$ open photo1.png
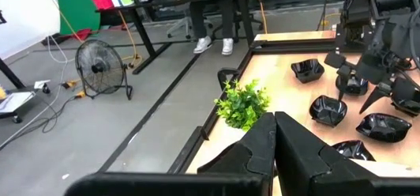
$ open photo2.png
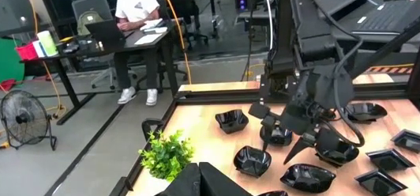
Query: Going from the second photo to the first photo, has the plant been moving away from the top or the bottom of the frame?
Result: the bottom
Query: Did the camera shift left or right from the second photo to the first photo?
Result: left
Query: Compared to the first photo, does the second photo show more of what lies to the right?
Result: yes
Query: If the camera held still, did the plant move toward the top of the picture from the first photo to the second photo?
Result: no
